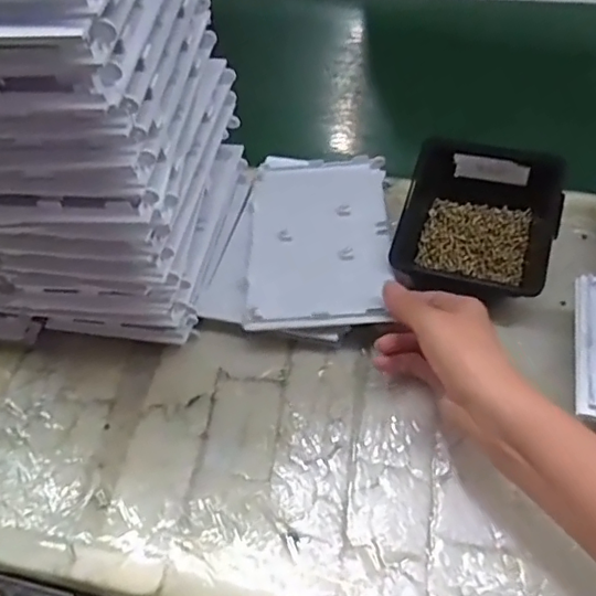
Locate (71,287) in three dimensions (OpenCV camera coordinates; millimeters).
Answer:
(-163, -7, 453)

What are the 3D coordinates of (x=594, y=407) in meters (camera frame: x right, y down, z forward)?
(0.197, 0.073, 0.413)

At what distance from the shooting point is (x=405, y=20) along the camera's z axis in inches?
36.91

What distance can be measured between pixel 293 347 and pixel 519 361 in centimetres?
18.0

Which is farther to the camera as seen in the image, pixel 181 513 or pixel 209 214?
pixel 209 214

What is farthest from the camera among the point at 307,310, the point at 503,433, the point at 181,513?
the point at 307,310

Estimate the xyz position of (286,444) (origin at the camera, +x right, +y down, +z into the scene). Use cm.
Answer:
(-0.8, 10.8, 46.0)

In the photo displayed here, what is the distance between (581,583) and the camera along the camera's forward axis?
0.383 m

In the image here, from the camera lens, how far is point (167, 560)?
0.412 metres

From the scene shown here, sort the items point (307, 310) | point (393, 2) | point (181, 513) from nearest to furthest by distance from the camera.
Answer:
point (181, 513)
point (307, 310)
point (393, 2)

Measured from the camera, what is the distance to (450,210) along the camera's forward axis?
1.897 ft

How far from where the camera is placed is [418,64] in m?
0.981

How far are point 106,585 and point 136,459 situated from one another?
8.8cm

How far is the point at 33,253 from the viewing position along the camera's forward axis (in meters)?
0.427

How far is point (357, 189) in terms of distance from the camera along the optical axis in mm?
579

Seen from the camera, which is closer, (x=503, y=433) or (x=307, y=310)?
(x=503, y=433)

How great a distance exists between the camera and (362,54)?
0.974 meters

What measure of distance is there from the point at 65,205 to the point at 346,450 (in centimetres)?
25.3

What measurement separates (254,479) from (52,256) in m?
0.209

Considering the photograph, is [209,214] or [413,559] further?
[209,214]

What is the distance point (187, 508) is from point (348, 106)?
2.519 ft

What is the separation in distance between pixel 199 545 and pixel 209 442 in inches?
3.00

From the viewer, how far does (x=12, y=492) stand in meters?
0.455
